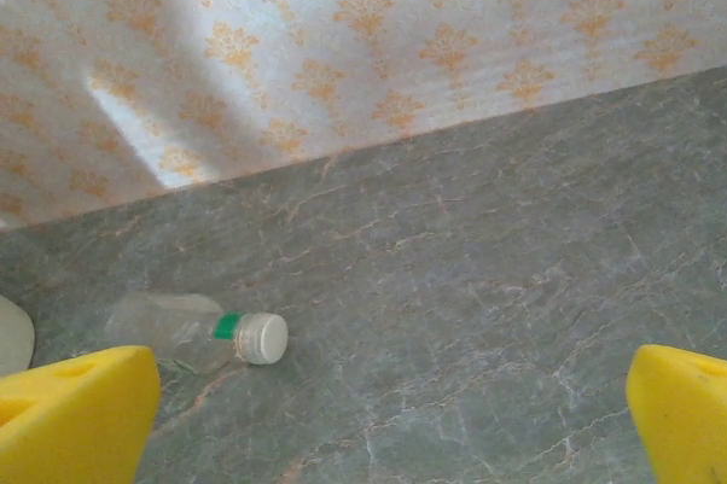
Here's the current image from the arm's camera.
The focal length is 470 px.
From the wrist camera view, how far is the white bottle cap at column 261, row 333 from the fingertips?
The gap is 31.1 cm.
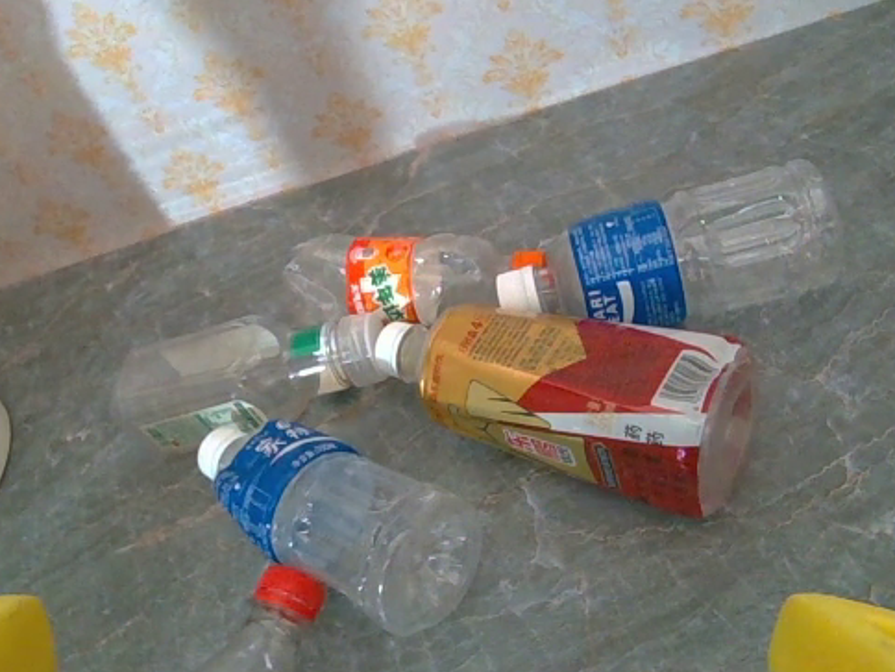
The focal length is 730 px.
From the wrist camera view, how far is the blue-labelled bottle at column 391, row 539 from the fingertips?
The gap is 19.8 cm.
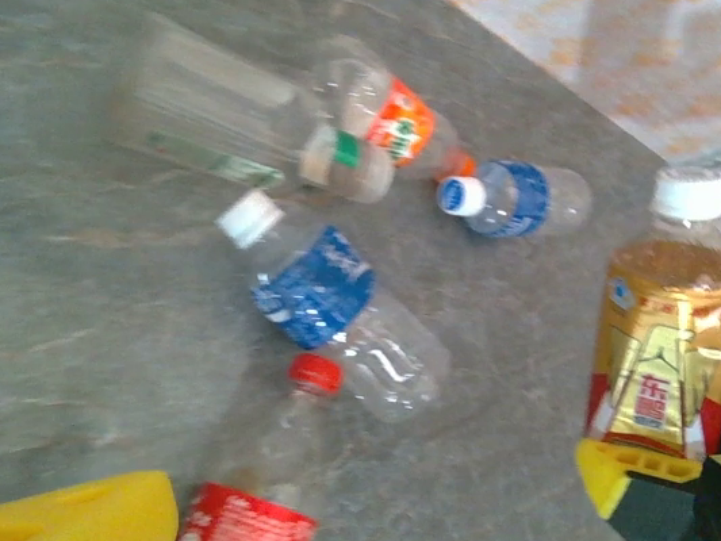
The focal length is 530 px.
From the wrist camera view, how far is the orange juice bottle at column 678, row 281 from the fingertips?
The gap is 18.7 cm.
